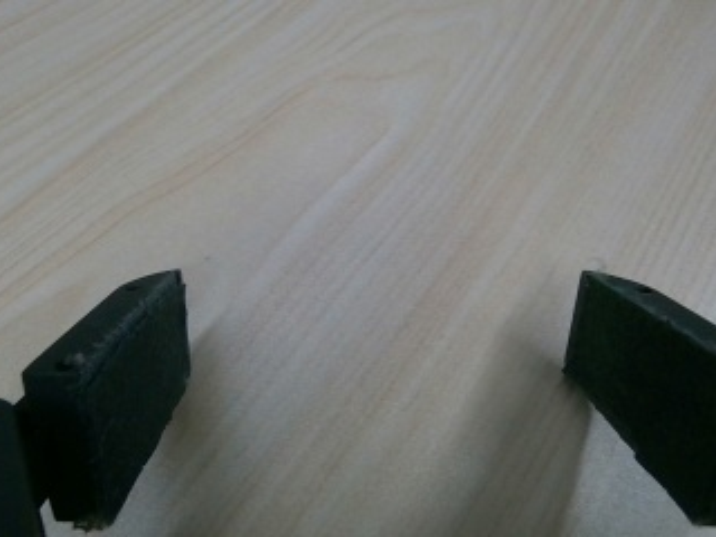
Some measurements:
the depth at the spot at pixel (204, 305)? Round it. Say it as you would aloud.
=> Eleven centimetres
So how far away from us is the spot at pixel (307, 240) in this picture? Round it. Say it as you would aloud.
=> Twelve centimetres
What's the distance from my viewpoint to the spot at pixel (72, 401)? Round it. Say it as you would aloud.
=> Six centimetres
